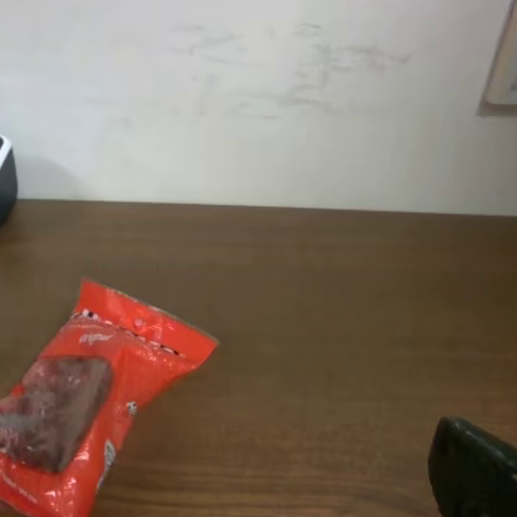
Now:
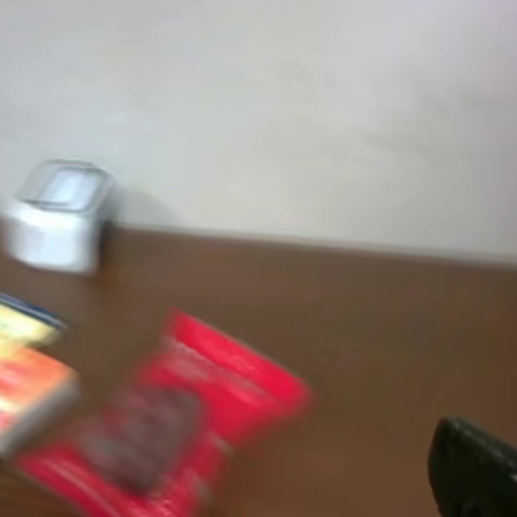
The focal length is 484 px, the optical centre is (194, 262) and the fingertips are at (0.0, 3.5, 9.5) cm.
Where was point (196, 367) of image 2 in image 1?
[102, 332]
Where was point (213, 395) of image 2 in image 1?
[119, 358]
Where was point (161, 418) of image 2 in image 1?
[66, 387]
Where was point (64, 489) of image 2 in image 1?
out of view
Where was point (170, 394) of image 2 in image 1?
[75, 362]
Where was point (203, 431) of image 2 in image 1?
[110, 396]
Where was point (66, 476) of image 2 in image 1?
out of view
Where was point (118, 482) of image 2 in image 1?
[25, 459]
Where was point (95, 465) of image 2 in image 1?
out of view
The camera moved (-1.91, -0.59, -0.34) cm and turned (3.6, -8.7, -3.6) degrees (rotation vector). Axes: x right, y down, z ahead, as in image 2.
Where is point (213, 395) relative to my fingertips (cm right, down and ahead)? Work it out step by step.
Same point in image 1: (119, 358)
Lens distortion: small
Without the rotation = (119, 358) rotated by (-3.6, 8.7, 3.6) degrees = (186, 386)
Shift in x = 186 - 213 = -27 px
Pixels from centre = 186 - 194 = -8 px
Depth = (focal length * move right - pixels from centre * move ahead) / shift = (484 * (-1.91) - (-8) * (-0.34)) / (-27) = (-924.44 - 2.72) / (-27) = -927.16 / (-27) = 34.3 cm
Right of the camera = (x - centre x) * depth / focal length = (213 - 194) * 34.3 / 484 = 1.3 cm
Down from the camera = (y - centre y) * depth / focal length = (395 - 262) * 34.3 / 484 = 9.4 cm
Offset = (right, down, depth) - fingertips = (1.3, 9.4, 34.3) - (0.0, 3.5, 9.5) = (1.3, 5.9, 24.8) cm
If I closed now, would that point be between the fingertips? no
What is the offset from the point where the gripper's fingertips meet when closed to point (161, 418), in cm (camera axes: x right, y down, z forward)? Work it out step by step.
Same point in image 1: (66, 387)
Lens distortion: small
Without the rotation = (66, 387) rotated by (-3.6, 8.7, 3.6) degrees = (132, 410)
Shift in x = 132 - 161 = -29 px
Pixels from centre = 132 - 194 = -62 px
Depth = (focal length * move right - pixels from centre * move ahead) / shift = (484 * (-1.91) - (-62) * (-0.34)) / (-29) = (-924.44 - 21.08) / (-29) = -945.52 / (-29) = 32.6 cm
Right of the camera = (x - centre x) * depth / focal length = (161 - 194) * 32.6 / 484 = -2.2 cm
Down from the camera = (y - centre y) * depth / focal length = (418 - 262) * 32.6 / 484 = 10.5 cm
Offset = (right, down, depth) - fingertips = (-2.2, 10.5, 32.6) - (0.0, 3.5, 9.5) = (-2.2, 7.0, 23.1) cm
If I closed now, would that point be between the fingertips? no
